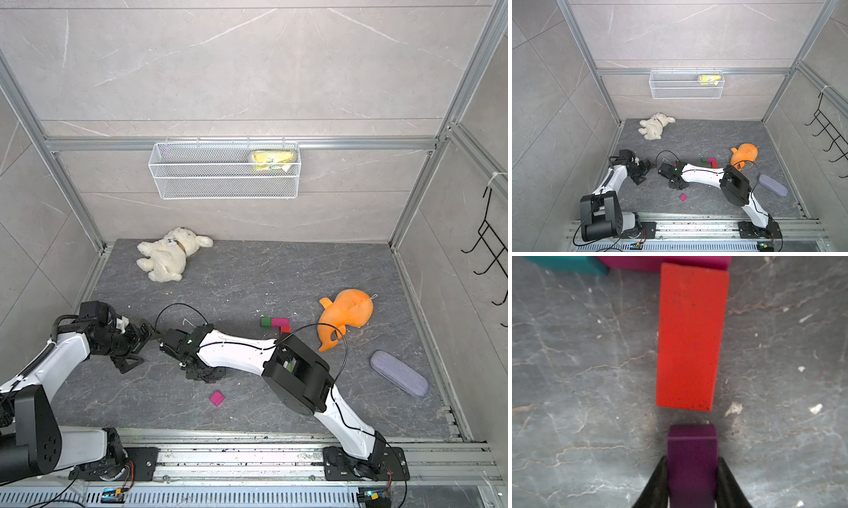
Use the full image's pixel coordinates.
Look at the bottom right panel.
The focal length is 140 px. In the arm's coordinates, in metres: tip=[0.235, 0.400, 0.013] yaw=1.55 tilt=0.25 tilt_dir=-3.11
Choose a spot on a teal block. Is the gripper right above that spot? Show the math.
Teal block: at (566, 264)
Spot straight below the gripper: (696, 462)
Error right in the picture ≈ -0.061 m
Error up in the picture ≈ 0.105 m
Picture right, in the arm's axes = (cos(yaw), sin(yaw)) = (cos(1.55), sin(1.55)) = (0.021, 1.000)
Picture up, in the arm's axes = (-sin(yaw), cos(yaw)) = (-1.000, 0.021)
Move = error right × picture right + error up × picture up = -0.061 × (0.021, 1.000) + 0.105 × (-1.000, 0.021) = (-0.106, -0.059) m
Target = tip + move = (0.235, 0.400) + (-0.106, -0.059) = (0.129, 0.341) m
Length of the move = √((-0.106)² + (-0.059)²) = 0.121 m
Lined up (within 0.02 m)? 0.121 ≥ 0.02, so no
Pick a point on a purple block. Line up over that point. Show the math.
Purple block: at (692, 463)
Spot straight below the gripper: (696, 462)
Error right in the picture ≈ -0.002 m
Error up in the picture ≈ 0.013 m
Picture right, in the arm's axes = (cos(yaw), sin(yaw)) = (cos(1.55), sin(1.55)) = (0.021, 1.000)
Picture up, in the arm's axes = (-sin(yaw), cos(yaw)) = (-1.000, 0.021)
Move = error right × picture right + error up × picture up = -0.002 × (0.021, 1.000) + 0.013 × (-1.000, 0.021) = (-0.013, -0.002) m
Target = tip + move = (0.235, 0.400) + (-0.013, -0.002) = (0.222, 0.398) m
Length of the move = √((-0.013)² + (-0.002)²) = 0.013 m
Lined up before moving (within 0.02 m)? 0.013 < 0.02, so yes
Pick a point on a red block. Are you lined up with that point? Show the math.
Red block: at (690, 336)
Spot straight below the gripper: (696, 462)
Error right in the picture ≈ -0.004 m
Error up in the picture ≈ 0.075 m
Picture right, in the arm's axes = (cos(yaw), sin(yaw)) = (cos(1.55), sin(1.55)) = (0.021, 1.000)
Picture up, in the arm's axes = (-sin(yaw), cos(yaw)) = (-1.000, 0.021)
Move = error right × picture right + error up × picture up = -0.004 × (0.021, 1.000) + 0.075 × (-1.000, 0.021) = (-0.075, -0.002) m
Target = tip + move = (0.235, 0.400) + (-0.075, -0.002) = (0.160, 0.398) m
Length of the move = √((-0.075)² + (-0.002)²) = 0.075 m
Lined up (within 0.02 m)? 0.075 ≥ 0.02, so no
